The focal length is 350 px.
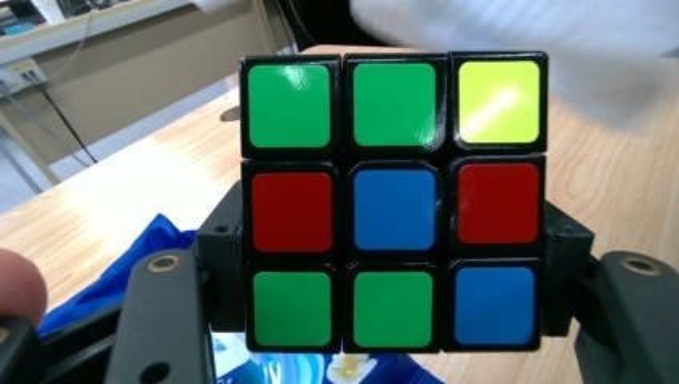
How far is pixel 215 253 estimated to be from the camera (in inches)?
2.76

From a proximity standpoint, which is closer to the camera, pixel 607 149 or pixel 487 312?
pixel 487 312

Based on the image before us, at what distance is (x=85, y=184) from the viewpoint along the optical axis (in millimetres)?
386

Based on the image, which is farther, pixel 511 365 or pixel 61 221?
pixel 61 221

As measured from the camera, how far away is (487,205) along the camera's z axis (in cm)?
6.6

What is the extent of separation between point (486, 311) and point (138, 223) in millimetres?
316

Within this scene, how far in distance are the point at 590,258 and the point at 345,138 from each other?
0.184 feet

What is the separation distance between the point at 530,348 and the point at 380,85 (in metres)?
0.060

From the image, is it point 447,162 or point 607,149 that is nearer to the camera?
point 447,162

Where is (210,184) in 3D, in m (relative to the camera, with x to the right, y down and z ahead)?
(-0.123, -0.007, 0.332)

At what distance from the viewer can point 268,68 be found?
2.56 inches

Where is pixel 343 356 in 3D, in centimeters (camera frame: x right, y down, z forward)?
(0.2, 6.7, 14.1)

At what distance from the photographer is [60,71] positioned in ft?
4.082

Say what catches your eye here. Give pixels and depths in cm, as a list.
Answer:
- colour-tiled puzzle cube [393,199]: 6.7 cm
- blue wipe packet [111,280]: 21.2 cm

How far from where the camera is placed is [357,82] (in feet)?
0.215

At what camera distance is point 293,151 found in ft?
0.220

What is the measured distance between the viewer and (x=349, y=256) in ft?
0.227
